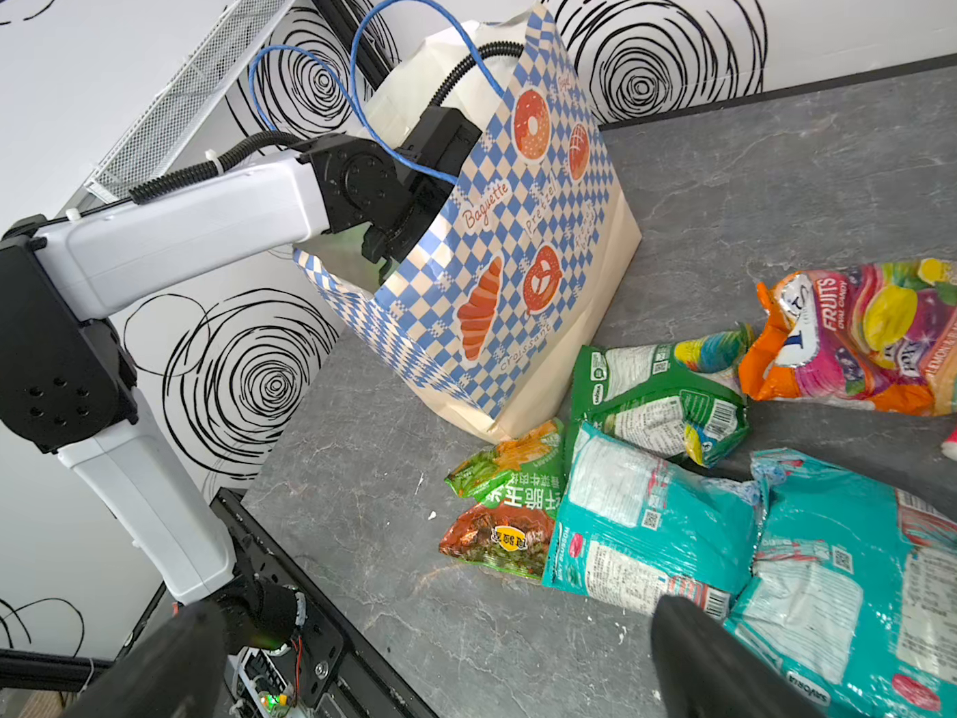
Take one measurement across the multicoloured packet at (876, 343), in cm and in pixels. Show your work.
Actual span ≈ 10.6 cm
Opposite edges: (868, 264), (883, 410)
Span in the image = √((883 - 868)² + (410 - 264)²) = 147 px
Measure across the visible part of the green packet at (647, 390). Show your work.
Actual span ≈ 15.3 cm
Opposite edges: (572, 386), (744, 396)
Span in the image = √((744 - 572)² + (396 - 386)²) = 172 px
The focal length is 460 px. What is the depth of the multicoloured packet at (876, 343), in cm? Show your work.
Distance = focal length × actual span / span in the image = 460 × 10.6 / 147 = 33.2 cm
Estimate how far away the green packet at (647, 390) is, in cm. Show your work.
Distance = focal length × actual span / span in the image = 460 × 15.3 / 172 = 40.9 cm
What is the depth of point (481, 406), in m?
0.398
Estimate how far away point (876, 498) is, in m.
0.278
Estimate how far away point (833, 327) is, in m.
0.330
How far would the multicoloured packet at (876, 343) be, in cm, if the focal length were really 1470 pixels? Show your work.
Distance = focal length × actual span / span in the image = 1470 × 10.6 / 147 = 106.0 cm
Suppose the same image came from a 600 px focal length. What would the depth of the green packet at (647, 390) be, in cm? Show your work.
Distance = focal length × actual span / span in the image = 600 × 15.3 / 172 = 53.4 cm
